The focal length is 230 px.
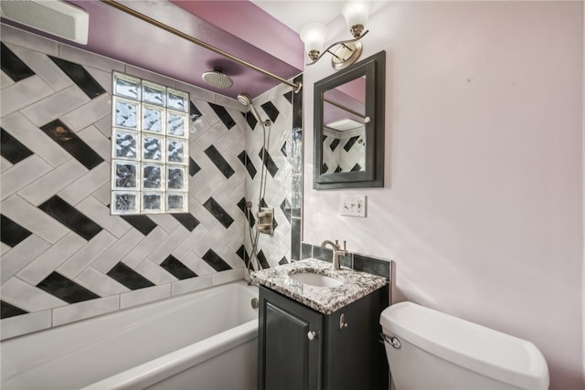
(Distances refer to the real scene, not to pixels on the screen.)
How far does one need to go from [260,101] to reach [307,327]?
1751 millimetres

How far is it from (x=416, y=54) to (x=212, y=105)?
153cm

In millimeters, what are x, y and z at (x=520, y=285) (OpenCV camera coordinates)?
(789, 313, 805)

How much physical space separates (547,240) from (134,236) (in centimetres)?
209

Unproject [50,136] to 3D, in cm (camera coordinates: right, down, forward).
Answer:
(-137, -33, 132)

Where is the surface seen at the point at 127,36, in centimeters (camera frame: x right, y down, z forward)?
(-89, -86, 125)

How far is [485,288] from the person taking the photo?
2.87ft

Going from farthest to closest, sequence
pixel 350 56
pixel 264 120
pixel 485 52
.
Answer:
pixel 264 120 > pixel 350 56 > pixel 485 52

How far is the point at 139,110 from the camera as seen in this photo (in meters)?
1.62

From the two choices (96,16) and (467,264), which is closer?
(467,264)

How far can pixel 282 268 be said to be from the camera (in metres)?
1.27

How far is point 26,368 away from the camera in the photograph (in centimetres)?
123

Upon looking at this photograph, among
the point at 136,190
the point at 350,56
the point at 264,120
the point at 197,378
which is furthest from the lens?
the point at 264,120

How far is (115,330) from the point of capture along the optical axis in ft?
4.90

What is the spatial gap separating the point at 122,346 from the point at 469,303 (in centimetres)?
196

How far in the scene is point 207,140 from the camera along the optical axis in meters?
1.93

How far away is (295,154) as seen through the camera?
5.45ft

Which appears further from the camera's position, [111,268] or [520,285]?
[111,268]

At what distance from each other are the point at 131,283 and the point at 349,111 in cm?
181

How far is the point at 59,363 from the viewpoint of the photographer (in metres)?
1.30

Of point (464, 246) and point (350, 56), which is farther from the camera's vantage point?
point (350, 56)

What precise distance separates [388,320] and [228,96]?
78.2 inches

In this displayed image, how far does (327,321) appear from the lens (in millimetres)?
853
